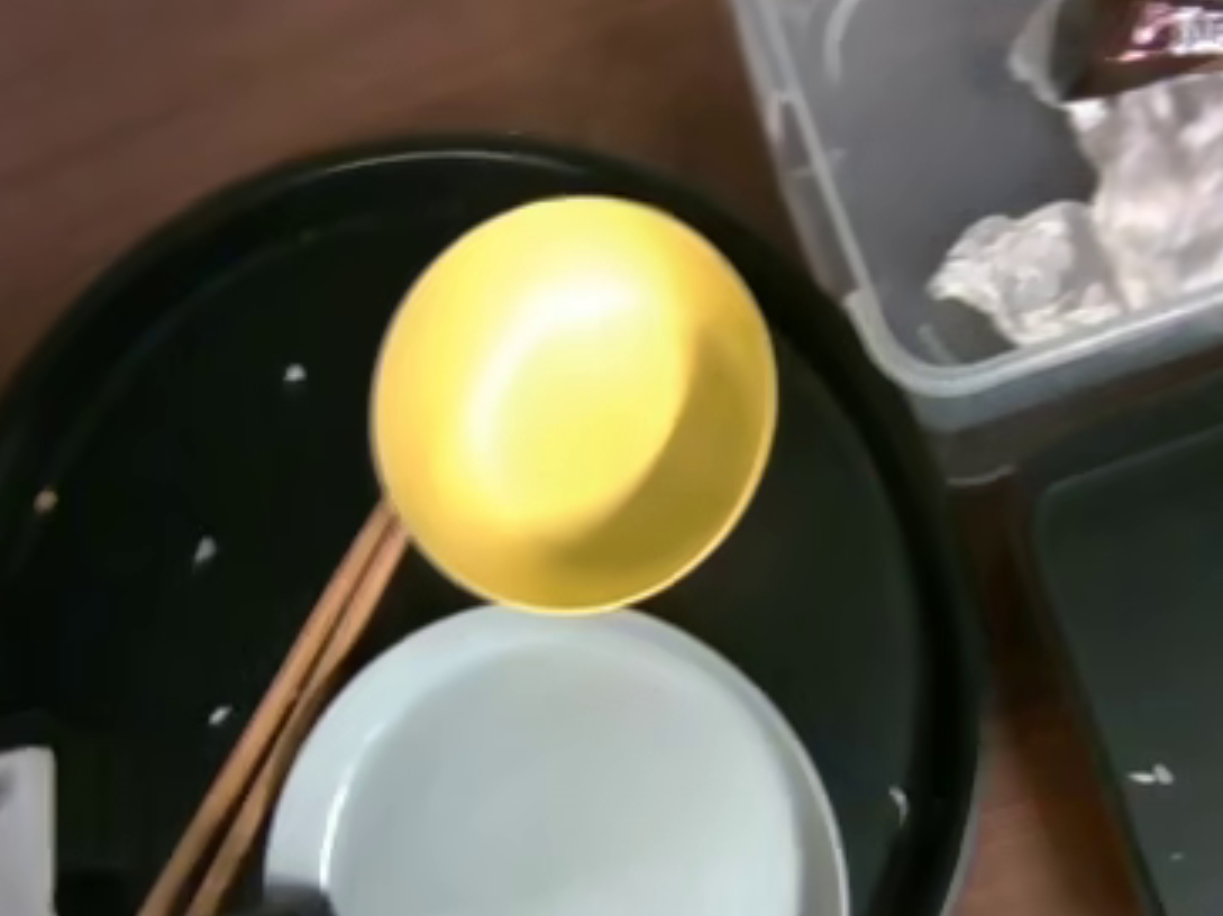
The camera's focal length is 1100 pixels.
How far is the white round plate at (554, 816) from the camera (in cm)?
37.0
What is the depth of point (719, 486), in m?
0.341
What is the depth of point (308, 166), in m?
0.373
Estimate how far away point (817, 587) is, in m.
0.348
